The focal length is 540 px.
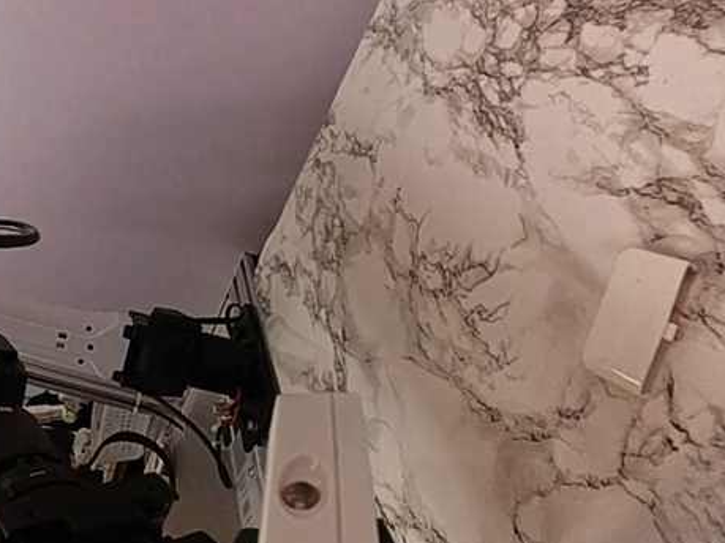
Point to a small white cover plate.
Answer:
[637, 319]

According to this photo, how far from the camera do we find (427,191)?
0.383 meters

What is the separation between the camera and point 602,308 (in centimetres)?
21.6

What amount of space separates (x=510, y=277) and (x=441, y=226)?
8.3 centimetres

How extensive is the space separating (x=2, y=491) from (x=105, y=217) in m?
0.558

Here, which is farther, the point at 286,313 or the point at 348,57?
the point at 348,57

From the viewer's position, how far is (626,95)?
0.241 m

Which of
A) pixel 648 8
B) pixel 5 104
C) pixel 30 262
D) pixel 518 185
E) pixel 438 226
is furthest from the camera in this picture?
pixel 30 262

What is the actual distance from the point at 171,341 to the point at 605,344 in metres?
0.421

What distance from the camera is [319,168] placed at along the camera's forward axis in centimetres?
59.3

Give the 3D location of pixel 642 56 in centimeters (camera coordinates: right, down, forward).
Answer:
(14.3, -10.6, 23.5)

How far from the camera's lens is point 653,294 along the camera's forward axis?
195mm

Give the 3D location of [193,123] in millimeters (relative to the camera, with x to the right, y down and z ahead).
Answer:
(-208, -185, 638)

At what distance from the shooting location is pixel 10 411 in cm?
21.5

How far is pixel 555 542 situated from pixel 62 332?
44.4 centimetres

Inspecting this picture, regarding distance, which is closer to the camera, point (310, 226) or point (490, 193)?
point (490, 193)

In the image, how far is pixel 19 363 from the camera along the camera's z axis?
245mm

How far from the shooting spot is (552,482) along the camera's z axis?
220 mm
